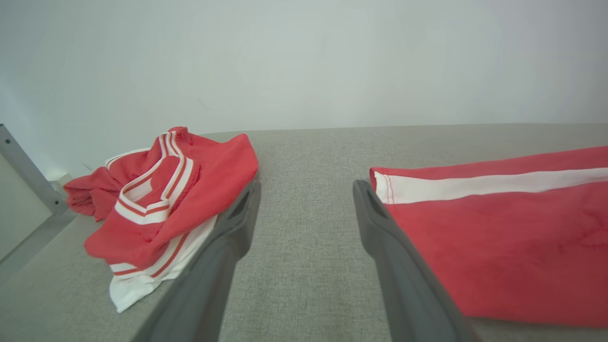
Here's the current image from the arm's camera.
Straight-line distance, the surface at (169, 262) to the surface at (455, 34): 0.663 m.
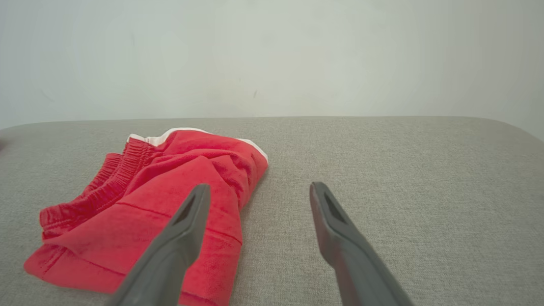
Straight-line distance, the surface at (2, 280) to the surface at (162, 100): 0.534 m.
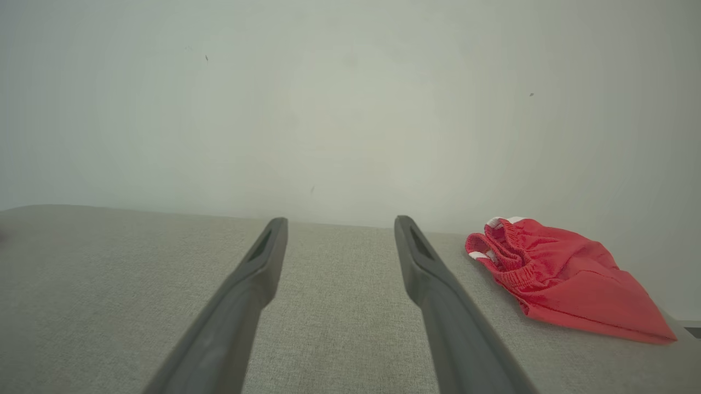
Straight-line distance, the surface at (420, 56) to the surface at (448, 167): 0.201 m.
